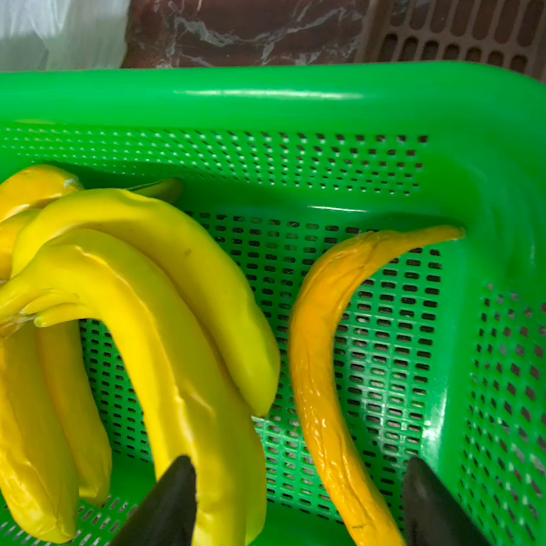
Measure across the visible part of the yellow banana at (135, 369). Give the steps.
Actual size ≈ 15.0 cm
Opposite edges: (46, 243), (254, 535)
Apparent size = √((254 - 46)² + (535 - 243)²) = 359 px
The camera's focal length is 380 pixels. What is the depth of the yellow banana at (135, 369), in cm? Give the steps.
Distance from the camera = focal length × actual size / apparent size = 380 × 15.0 / 359 = 15.9 cm
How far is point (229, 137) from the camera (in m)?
0.15
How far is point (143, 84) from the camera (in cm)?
13.9
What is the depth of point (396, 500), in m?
0.22
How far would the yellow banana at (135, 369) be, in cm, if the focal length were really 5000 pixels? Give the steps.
Distance from the camera = focal length × actual size / apparent size = 5000 × 15.0 / 359 = 208.9 cm
